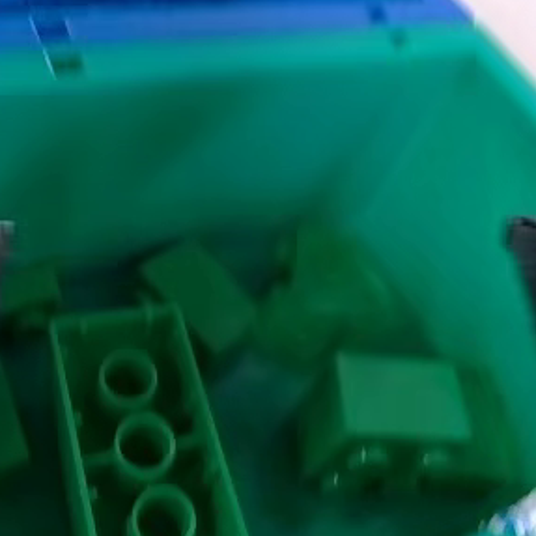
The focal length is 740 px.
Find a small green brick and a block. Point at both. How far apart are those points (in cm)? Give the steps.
Small green brick: at (2, 451), depth ≈ 15.4 cm
Block: at (185, 277), depth ≈ 19.4 cm
Offset in the image plane ≈ 4.8 cm
Depth offset = 19.4 − 15.4 = 4.0 cm
Straight-line distance = √(offset in the image plane² + depth offset²) = √(4.8² + 4.0²) = 6.2 cm
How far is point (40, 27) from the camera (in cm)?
14.6
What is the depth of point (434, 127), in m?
0.213
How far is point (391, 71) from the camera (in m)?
0.190
